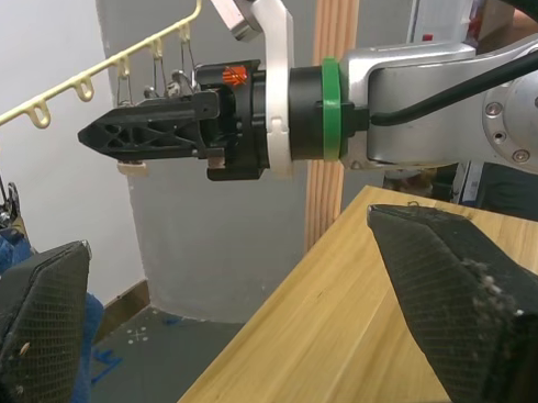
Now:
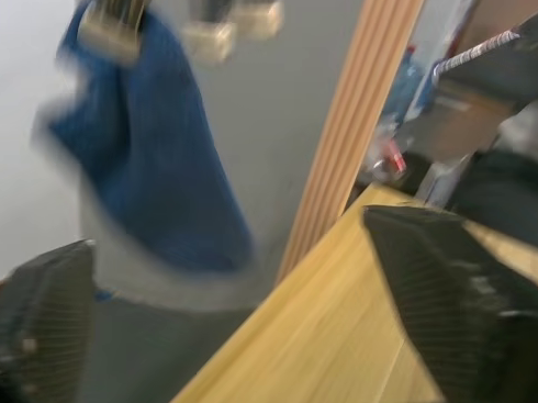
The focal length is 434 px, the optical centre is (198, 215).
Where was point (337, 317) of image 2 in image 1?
[319, 291]
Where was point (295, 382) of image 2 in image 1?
[286, 336]
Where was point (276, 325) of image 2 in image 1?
[272, 302]
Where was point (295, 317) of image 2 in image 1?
[287, 295]
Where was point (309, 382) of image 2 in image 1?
[296, 335]
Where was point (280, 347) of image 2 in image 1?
[275, 316]
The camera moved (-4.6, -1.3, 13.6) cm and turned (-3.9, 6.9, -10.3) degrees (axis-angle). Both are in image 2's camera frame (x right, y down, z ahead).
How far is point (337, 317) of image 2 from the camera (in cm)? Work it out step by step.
Match in image 1: (319, 291)
Lens distortion: small
With the camera's turn undone = (319, 291) rotated by (3.9, -6.9, 10.3) degrees = (251, 275)
Shift in x = 251 - 337 = -86 px
Pixels from centre = 251 - 198 = 53 px
Depth = (focal length * move right - pixels from centre * move ahead) / shift = (434 * (-4.6) - 53 * 13.6) / (-86) = (-1996.4 - 720.8) / (-86) = -2717.2 / (-86) = 31.6 cm
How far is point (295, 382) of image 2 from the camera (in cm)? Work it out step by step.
Match in image 1: (286, 336)
Lens distortion: small
With the camera's turn undone = (286, 336) rotated by (3.9, -6.9, 10.3) degrees = (212, 312)
Shift in x = 212 - 295 = -83 px
Pixels from centre = 212 - 198 = 14 px
Depth = (focal length * move right - pixels from centre * move ahead) / shift = (434 * (-4.6) - 14 * 13.6) / (-83) = (-1996.4 - 190.4) / (-83) = -2186.8 / (-83) = 26.3 cm
